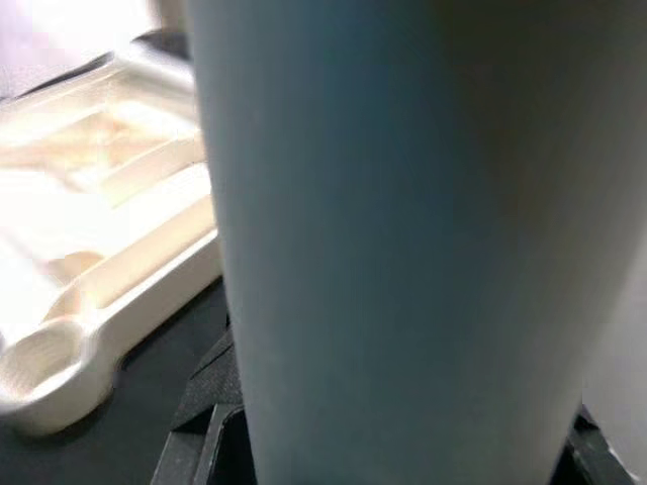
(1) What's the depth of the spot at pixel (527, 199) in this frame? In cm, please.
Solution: 4.2
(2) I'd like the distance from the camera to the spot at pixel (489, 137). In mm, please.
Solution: 39
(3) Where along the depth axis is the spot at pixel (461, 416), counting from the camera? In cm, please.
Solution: 5.4
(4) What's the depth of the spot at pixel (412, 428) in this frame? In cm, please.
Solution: 5.5
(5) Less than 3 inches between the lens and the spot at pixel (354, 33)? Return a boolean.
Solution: True
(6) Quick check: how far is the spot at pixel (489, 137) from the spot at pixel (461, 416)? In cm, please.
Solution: 3.7
